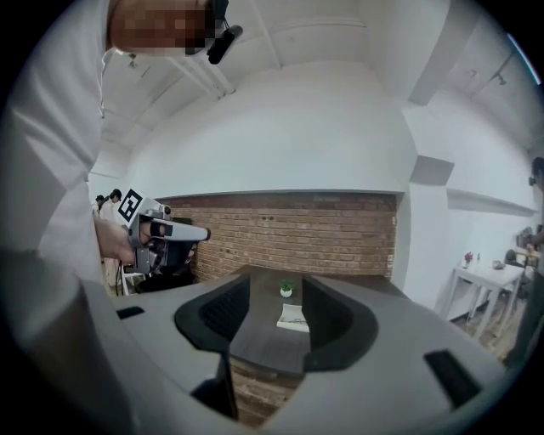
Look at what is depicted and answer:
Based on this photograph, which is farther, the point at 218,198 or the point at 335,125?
the point at 218,198

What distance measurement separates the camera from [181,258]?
0.229 meters

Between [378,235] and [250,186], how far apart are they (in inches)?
43.76

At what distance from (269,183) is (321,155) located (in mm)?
450

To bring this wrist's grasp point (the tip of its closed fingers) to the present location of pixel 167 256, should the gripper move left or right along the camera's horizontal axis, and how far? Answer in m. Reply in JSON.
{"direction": "left", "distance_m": 0.220}

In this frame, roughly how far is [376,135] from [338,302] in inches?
47.61

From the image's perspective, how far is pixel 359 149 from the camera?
2.600 feet

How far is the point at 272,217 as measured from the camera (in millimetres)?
1113

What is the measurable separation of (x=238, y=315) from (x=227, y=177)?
1.195 m

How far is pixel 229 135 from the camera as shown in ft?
3.800

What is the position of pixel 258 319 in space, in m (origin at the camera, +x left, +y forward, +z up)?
(0.069, 0.462, -0.456)

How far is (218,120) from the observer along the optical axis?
124.2cm

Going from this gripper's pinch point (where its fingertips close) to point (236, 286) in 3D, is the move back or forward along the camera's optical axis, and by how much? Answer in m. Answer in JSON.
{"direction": "back", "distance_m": 0.019}

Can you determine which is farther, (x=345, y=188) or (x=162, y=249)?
(x=345, y=188)

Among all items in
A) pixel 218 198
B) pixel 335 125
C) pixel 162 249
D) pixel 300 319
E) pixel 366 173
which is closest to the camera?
pixel 162 249

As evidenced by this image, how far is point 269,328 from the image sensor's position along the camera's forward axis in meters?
0.410

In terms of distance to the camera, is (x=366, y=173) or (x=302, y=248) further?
(x=302, y=248)

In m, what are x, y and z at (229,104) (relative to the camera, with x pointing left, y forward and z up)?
(0.551, 1.219, 1.323)

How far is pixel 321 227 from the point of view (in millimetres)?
982

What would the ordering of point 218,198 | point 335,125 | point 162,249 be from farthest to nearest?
point 218,198 > point 335,125 > point 162,249

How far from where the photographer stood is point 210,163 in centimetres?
120.9

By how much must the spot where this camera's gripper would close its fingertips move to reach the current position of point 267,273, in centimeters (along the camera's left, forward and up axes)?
(5.2, 84.2, -42.0)

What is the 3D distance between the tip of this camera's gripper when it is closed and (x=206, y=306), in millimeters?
59

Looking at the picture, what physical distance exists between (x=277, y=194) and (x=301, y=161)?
1.146ft

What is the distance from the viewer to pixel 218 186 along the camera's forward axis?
1.151 metres

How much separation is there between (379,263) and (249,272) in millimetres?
1047

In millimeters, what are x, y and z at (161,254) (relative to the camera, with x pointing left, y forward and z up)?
(234, 209, -85)
